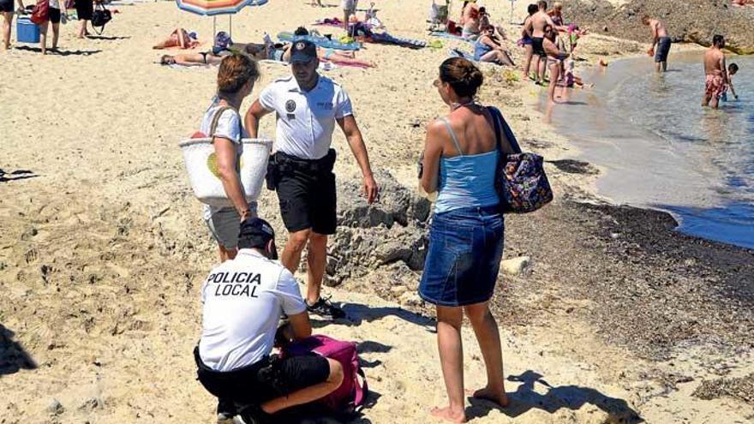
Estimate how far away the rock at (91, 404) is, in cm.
485.9
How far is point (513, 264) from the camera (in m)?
7.81
